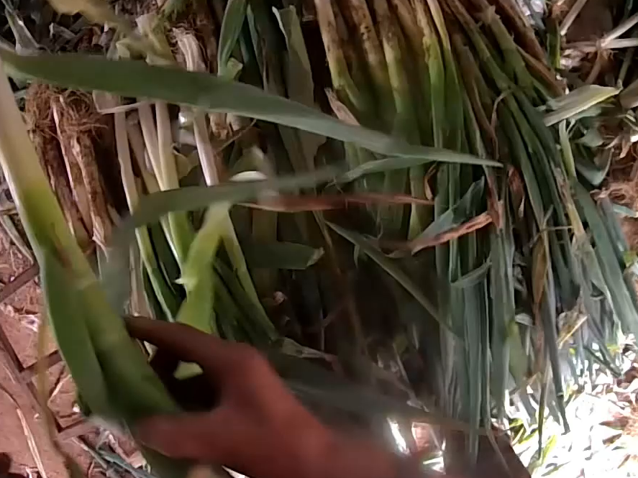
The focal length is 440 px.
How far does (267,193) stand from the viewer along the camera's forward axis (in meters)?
0.483

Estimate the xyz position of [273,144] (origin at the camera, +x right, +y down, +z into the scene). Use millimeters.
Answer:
(-68, -139, 638)

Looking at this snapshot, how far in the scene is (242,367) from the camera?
9.70 inches

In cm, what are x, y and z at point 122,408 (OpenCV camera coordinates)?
(-11.4, 9.2, 22.0)

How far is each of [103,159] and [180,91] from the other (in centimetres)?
40.0

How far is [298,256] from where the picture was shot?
2.077ft

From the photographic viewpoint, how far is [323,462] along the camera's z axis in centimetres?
23.1

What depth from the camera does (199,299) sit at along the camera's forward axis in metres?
0.395

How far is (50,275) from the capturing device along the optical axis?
22.3 centimetres

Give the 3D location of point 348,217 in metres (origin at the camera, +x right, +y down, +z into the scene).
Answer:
(0.043, -0.031, 0.640)

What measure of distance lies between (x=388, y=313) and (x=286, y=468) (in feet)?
1.516

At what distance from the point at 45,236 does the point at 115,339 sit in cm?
7.3

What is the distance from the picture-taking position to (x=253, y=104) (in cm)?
43.3

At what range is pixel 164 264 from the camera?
26.16 inches

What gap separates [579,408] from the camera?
1.166 metres
